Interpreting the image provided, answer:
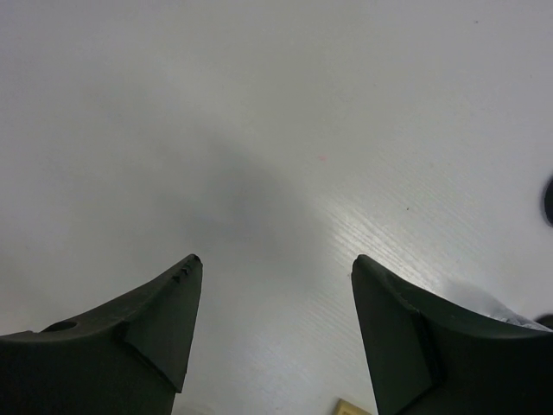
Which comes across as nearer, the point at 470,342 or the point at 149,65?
the point at 470,342

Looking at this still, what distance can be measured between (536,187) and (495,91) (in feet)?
0.301

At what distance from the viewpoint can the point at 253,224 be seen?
310mm

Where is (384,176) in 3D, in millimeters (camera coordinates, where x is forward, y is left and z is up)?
(303, -93, 30)

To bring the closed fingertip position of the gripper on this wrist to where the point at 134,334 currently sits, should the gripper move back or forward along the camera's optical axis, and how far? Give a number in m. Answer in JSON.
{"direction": "back", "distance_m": 0.069}

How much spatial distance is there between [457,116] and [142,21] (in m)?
0.305

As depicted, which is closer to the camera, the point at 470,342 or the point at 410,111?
the point at 470,342

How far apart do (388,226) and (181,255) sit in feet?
0.623

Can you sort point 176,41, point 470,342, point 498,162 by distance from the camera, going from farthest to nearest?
point 176,41 → point 498,162 → point 470,342

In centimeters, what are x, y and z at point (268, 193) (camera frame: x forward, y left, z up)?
(31.0, 1.1, 1.5)

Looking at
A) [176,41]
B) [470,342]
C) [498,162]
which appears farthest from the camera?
[176,41]

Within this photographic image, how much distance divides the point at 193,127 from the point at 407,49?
0.207 m

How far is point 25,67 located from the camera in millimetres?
328

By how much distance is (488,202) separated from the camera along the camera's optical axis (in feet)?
0.974

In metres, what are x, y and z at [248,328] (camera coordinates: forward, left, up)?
(0.309, 0.030, -0.109)

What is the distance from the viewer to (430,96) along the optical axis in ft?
0.990

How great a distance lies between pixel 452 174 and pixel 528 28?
0.145 metres

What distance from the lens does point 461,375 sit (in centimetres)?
6.1

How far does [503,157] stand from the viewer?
0.297 m

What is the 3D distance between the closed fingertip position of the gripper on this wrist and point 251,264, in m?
0.165

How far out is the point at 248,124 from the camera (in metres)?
0.312

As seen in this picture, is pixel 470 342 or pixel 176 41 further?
pixel 176 41

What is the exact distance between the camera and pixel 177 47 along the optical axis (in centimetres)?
31.7

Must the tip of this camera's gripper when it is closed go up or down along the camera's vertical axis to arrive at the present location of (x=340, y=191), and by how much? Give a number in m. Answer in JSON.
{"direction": "up", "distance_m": 0.040}

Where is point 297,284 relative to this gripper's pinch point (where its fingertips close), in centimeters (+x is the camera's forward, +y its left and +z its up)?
(15.8, -1.7, -4.4)

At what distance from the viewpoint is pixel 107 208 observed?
1.050 feet

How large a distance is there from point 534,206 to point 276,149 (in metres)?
0.232
